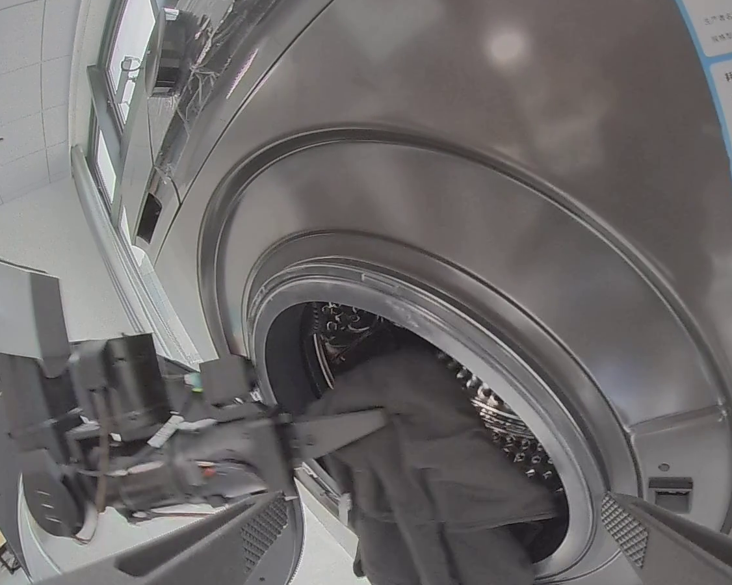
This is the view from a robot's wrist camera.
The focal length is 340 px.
From this vantage point, how far off is the surface at (636, 112)? A rough figure will do. Answer in a sentence.
Answer:
The camera sees the surface at (636, 112) at a depth of 7 cm.
How far back from the lens is the surface at (326, 173)? A rough figure will do. Answer in a sentence.
Answer:
The surface at (326, 173) is at a depth of 16 cm.
Depth ordering question: the surface at (251, 35) in front of the surface at (588, 98) relative to the camera? Write 1 for yes and 0 for no.
Answer:
0
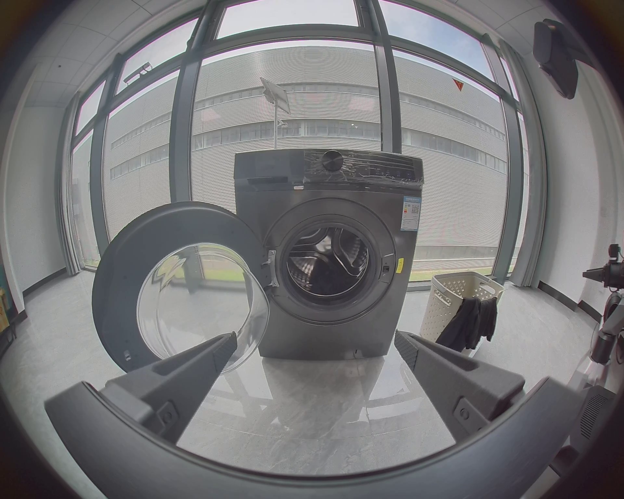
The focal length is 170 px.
From this vantage point, how far off is the surface at (387, 154)? A rough figure will do. Answer in a sentence.
Answer:
The camera sees the surface at (387, 154) at a depth of 43 cm.
How far back from the lens is the surface at (316, 318)? A rough figure will do. Answer in a sentence.
Answer:
The surface at (316, 318) is at a depth of 61 cm.
Depth ordering question: the surface at (346, 364) in front of the surface at (462, 303) relative to the camera? Write 1 for yes and 0 for no.
Answer:
0
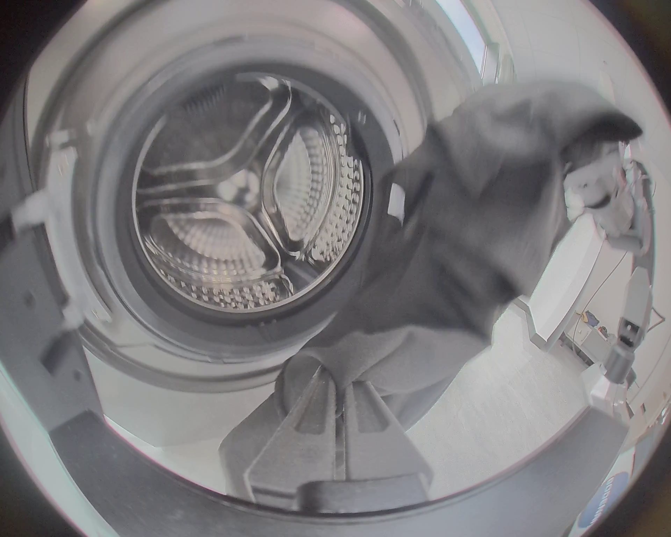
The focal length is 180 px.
From this vantage point, how far off is the surface at (262, 374)? A rough figure will do. Answer in a sentence.
Answer:
The camera sees the surface at (262, 374) at a depth of 24 cm.
How far back from the lens is the surface at (226, 237)? A rough figure will do. Answer in a sentence.
Answer:
The surface at (226, 237) is at a depth of 39 cm.
Depth ordering question: the surface at (306, 225) in front of the surface at (304, 297) relative to the camera? Write 1 for yes and 0 for no.
Answer:
0
